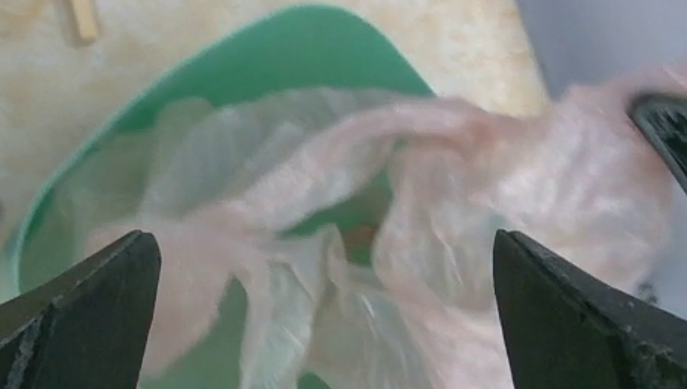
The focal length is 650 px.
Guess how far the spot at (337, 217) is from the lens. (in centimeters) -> About 27.5 centimetres.
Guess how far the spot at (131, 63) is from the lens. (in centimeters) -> About 50.2 centimetres.
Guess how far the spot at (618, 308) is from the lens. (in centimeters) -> About 9.7 centimetres.
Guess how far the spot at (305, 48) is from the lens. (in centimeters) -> About 28.9 centimetres.
